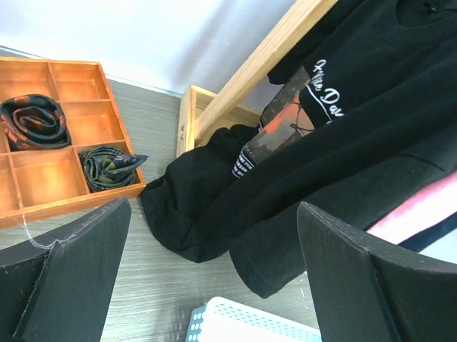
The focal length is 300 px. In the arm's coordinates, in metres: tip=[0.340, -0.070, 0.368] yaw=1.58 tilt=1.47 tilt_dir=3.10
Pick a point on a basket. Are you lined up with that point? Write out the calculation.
Basket: pixel (222, 324)
Where the gripper would land if lowered vertically: (91, 303)
Offset right in the image ≈ 0.211 m
Offset up in the image ≈ -0.016 m
Image right, in the arm's axes = (cos(yaw), sin(yaw)) = (cos(1.58), sin(1.58)) = (-0.009, 1.000)
Image up, in the arm's axes = (-sin(yaw), cos(yaw)) = (-1.000, -0.009)
Move = offset right × image right + offset up × image up = 0.211 × (-0.009, 1.000) + (-0.016) × (-1.000, -0.009) = (0.014, 0.211) m
Target = tip + move = (0.340, -0.070) + (0.014, 0.211) = (0.354, 0.141) m
Length of the move = √(0.014² + 0.211²) = 0.211 m
Lined up (within 0.02 m)? 0.211 ≥ 0.02, so no
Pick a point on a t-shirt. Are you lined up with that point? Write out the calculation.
T-shirt: pixel (393, 144)
Where the gripper would land if lowered vertically: (91, 303)
Offset right in the image ≈ 0.162 m
Offset up in the image ≈ 0.088 m
Image right, in the arm's axes = (cos(yaw), sin(yaw)) = (cos(1.58), sin(1.58)) = (-0.009, 1.000)
Image up, in the arm's axes = (-sin(yaw), cos(yaw)) = (-1.000, -0.009)
Move = offset right × image right + offset up × image up = 0.162 × (-0.009, 1.000) + 0.088 × (-1.000, -0.009) = (-0.089, 0.161) m
Target = tip + move = (0.340, -0.070) + (-0.089, 0.161) = (0.251, 0.091) m
Length of the move = √((-0.089)² + 0.161²) = 0.184 m
Lined up (within 0.02 m)? 0.184 ≥ 0.02, so no
